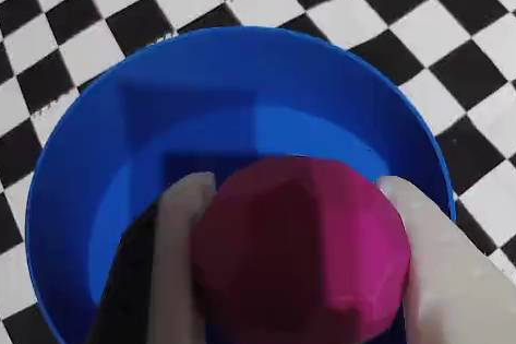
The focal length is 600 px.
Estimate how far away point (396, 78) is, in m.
0.196
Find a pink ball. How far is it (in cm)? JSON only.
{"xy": [302, 249], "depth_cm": 8.4}
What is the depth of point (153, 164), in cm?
18.0
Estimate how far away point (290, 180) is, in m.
0.092
